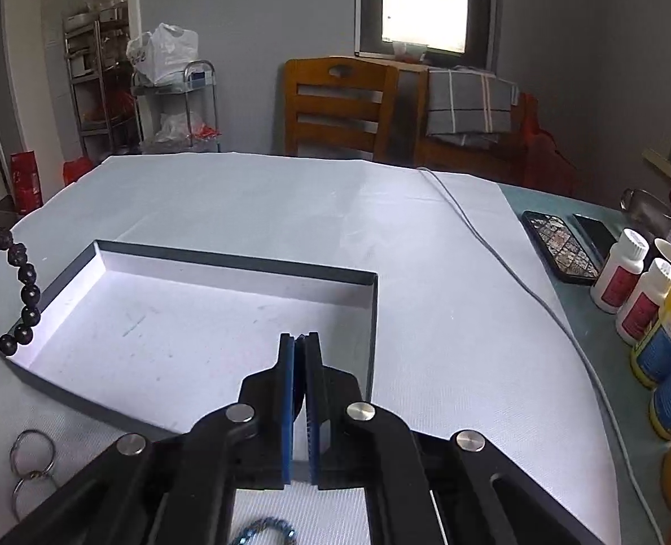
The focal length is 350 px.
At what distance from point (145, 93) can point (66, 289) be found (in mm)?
1153

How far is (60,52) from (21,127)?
0.632 meters

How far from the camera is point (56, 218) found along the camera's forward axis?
1.372 feet

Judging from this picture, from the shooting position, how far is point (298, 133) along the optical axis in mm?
1221

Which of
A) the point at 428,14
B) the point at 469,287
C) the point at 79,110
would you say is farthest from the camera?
the point at 79,110

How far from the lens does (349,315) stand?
306mm

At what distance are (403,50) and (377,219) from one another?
98.6 cm

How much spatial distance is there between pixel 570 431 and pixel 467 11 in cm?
142.0

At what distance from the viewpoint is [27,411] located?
183 mm

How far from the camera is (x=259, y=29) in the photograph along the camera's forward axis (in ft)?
3.433

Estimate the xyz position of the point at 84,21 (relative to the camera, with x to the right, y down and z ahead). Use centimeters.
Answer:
(-163.5, -171.4, 140.7)

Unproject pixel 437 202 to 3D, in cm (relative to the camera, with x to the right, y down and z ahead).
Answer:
(15.3, -10.3, 49.4)

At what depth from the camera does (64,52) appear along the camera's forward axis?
4.943ft

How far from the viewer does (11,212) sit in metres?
1.859

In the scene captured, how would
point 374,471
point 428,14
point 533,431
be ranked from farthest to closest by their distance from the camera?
1. point 428,14
2. point 533,431
3. point 374,471

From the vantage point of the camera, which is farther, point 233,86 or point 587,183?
point 233,86

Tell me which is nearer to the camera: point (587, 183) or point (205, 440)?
point (205, 440)

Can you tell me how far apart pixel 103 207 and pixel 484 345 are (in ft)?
1.787

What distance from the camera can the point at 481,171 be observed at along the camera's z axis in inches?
42.39

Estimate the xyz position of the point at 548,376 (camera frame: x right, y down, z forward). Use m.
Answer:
(0.194, 0.093, 0.260)

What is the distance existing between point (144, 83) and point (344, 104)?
0.744 metres

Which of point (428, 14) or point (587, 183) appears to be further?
point (428, 14)

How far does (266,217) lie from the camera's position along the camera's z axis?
435mm
